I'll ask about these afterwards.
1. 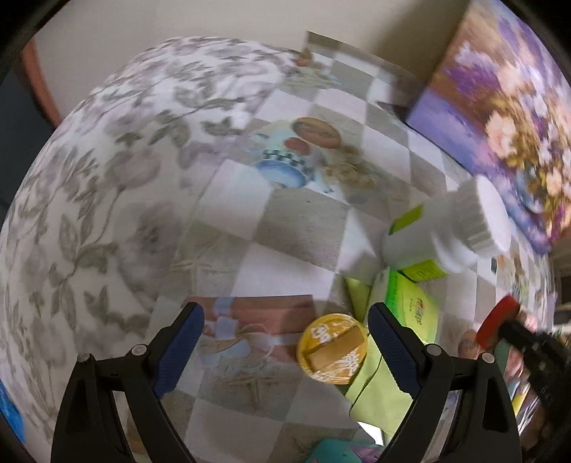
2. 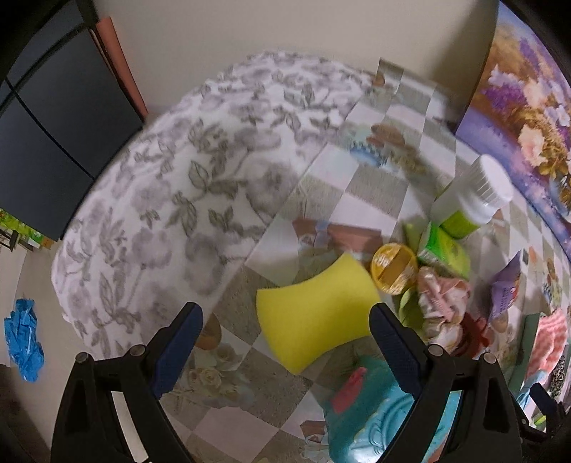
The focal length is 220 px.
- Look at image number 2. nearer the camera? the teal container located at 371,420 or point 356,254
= teal container located at 371,420
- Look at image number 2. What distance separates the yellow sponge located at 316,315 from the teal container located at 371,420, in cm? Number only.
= 8.8
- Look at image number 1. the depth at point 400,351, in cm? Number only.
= 7.3
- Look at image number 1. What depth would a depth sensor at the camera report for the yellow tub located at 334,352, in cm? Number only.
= 12.7
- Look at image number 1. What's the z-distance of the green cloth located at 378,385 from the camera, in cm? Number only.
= 13.6
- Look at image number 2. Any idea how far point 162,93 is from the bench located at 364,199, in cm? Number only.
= 114.8
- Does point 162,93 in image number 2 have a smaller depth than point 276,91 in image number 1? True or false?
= false
